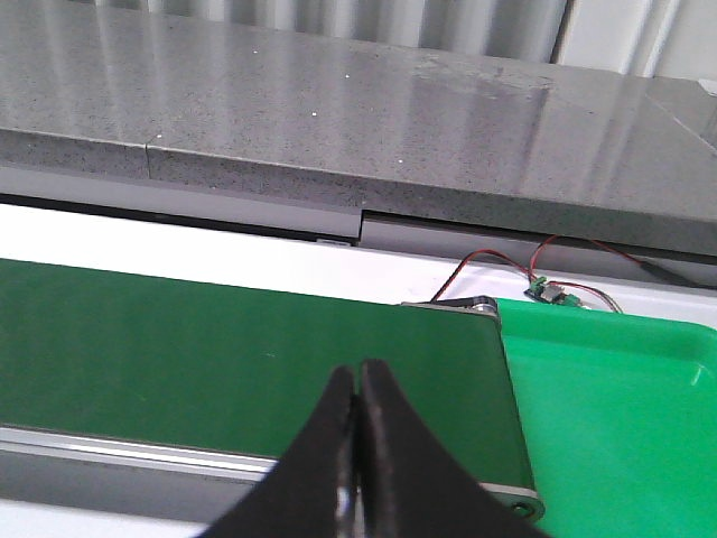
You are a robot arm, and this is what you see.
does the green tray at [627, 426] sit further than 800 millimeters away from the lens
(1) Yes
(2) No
2

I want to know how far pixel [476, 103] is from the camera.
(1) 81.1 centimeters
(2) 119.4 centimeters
1

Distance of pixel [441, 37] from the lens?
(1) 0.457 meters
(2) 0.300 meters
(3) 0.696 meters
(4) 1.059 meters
4

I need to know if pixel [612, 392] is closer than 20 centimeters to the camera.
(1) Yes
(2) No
2

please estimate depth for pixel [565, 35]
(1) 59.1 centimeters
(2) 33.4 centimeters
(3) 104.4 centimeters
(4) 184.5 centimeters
3

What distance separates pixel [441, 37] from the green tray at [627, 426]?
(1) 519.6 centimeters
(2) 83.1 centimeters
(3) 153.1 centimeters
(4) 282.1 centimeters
2

